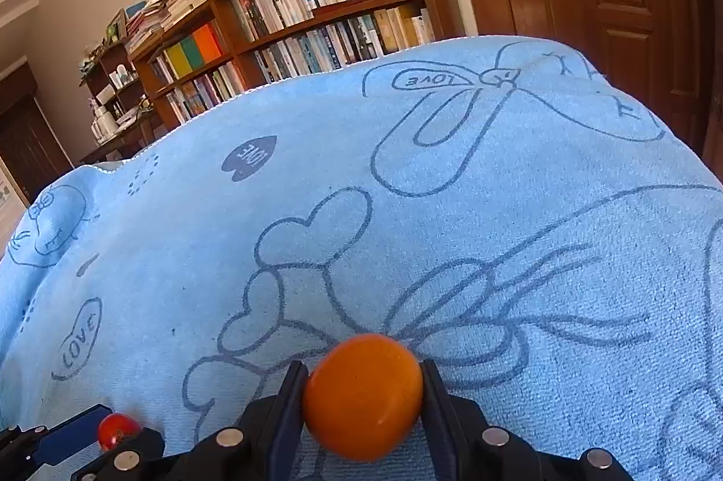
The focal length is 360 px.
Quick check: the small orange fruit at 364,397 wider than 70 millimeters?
No

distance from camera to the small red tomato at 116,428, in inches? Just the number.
5.2

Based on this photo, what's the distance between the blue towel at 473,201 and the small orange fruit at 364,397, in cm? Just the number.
12.8

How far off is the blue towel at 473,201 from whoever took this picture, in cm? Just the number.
18.4

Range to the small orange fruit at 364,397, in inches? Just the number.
3.9

